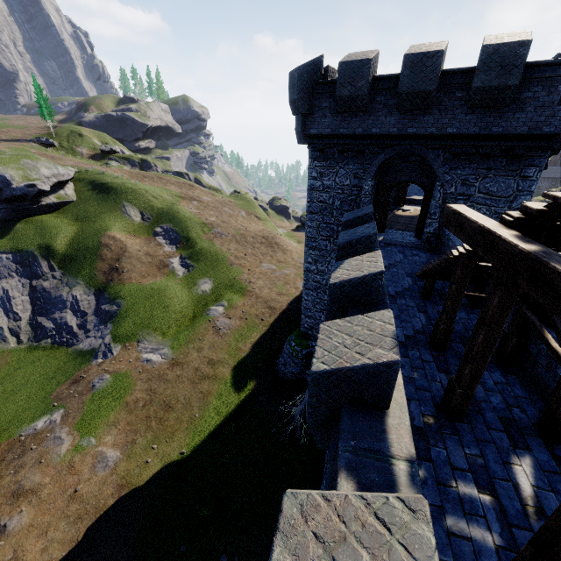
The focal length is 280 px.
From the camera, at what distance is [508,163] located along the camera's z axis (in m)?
11.0

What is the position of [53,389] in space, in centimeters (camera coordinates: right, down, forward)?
(-1842, 884, 2272)

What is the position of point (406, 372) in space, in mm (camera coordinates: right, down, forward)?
(2834, 2084, 6320)

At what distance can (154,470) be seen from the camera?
15.1 m

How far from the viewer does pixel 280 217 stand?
232 ft

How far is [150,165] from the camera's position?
6016 cm

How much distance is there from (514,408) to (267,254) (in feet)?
108

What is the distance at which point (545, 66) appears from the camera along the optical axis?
9367 millimetres

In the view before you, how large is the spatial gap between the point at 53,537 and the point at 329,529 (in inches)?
693

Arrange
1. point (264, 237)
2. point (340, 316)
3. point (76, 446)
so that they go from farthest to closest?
point (264, 237) → point (76, 446) → point (340, 316)

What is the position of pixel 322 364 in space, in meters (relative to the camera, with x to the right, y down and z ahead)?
(0.64, 1.30, 4.34)

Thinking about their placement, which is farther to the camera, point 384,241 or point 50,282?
point 50,282

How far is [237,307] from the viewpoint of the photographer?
89.1ft

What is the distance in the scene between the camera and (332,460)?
3.94 metres

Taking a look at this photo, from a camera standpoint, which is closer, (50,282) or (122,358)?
(122,358)

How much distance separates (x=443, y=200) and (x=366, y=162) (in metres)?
3.89

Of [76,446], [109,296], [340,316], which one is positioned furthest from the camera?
[109,296]

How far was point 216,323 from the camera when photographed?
25438mm

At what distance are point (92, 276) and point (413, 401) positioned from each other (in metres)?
36.2

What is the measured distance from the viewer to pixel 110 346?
24.8 m

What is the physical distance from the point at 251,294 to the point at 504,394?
24.3 meters

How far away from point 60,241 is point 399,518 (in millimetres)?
42476

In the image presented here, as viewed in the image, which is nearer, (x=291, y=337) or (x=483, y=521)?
(x=483, y=521)
